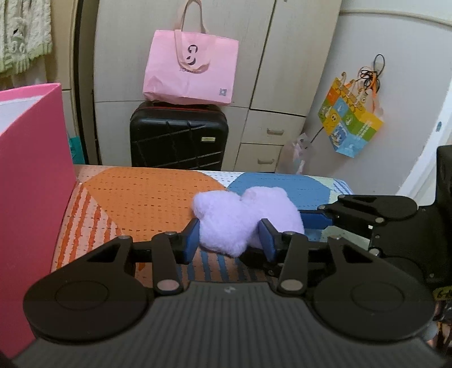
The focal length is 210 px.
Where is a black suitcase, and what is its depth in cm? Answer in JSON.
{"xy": [178, 136], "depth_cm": 69.2}
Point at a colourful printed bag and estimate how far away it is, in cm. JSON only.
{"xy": [350, 122], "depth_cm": 63.2}
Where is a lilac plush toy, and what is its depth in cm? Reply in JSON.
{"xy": [246, 218], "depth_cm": 15.7}
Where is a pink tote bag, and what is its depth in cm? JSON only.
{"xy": [192, 71], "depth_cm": 66.0}
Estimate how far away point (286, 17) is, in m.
0.695
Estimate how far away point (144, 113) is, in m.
0.665
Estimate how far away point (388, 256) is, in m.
0.097
